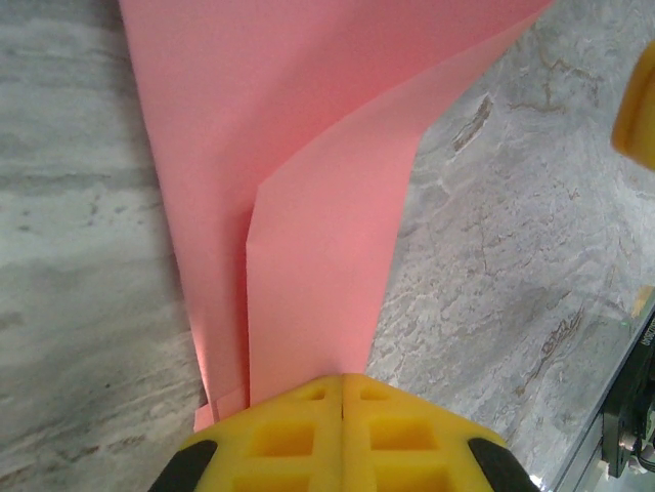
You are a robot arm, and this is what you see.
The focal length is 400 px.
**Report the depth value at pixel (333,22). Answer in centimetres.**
Depth: 7.3 centimetres.

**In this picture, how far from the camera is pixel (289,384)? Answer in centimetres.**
I'd say 8.1 centimetres.

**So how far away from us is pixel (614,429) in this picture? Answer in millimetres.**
Depth: 273 millimetres.

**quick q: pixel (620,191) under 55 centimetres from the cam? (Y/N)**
Y.

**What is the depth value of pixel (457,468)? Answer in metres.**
Depth: 0.056 metres.

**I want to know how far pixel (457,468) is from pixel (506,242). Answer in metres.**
Approximately 0.103 metres.

